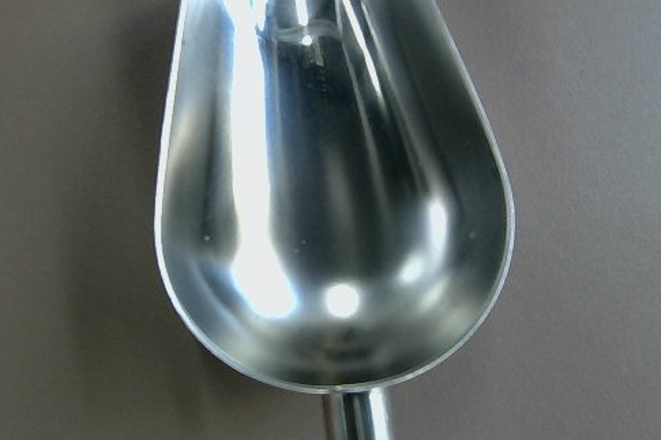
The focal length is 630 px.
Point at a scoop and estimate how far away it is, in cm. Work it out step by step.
Pixel: (368, 271)
Edge pixels: (161, 270), (513, 225)
Size in pixels = √((513 - 161)² + (270 - 225)²) = 355 px
True size ≈ 9.4 cm
Distance = focal length × true size / size in pixels = 630 × 9.4 / 355 = 16.7 cm
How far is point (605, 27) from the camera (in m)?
0.212
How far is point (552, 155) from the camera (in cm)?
20.9
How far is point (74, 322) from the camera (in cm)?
21.1
